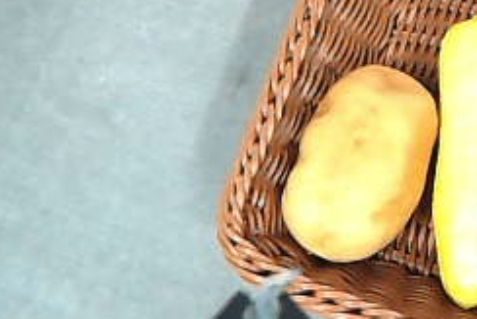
Check whether the potato located at (366, 143) measures more than 10 centimetres from side to side. True or false?
false
How far does the potato located at (366, 143) lie from the point of view of this shot? Roughly is fine.
Roughly 39 centimetres.
What's your best estimate of how long the potato located at (366, 143) is? Roughly is fine.
Roughly 9 centimetres.
